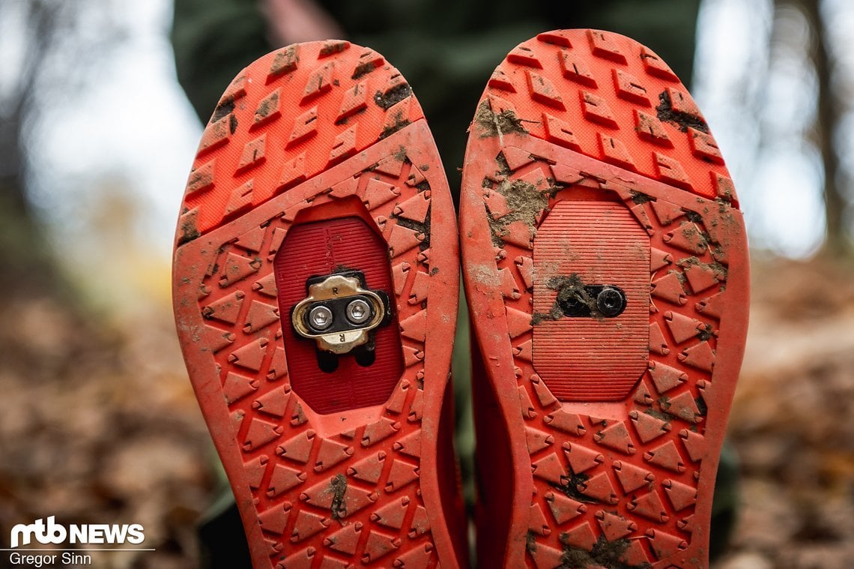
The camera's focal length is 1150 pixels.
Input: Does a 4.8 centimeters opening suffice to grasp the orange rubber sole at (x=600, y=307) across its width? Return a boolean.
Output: False
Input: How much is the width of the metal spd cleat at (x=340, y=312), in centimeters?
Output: I'd say 3.6 centimeters.
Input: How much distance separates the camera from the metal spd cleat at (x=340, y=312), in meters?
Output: 0.416 meters, roughly.
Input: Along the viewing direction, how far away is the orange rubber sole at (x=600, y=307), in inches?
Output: Approximately 16.4 inches.
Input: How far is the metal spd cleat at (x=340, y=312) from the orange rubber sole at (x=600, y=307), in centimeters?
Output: Roughly 9.4 centimeters in a straight line.
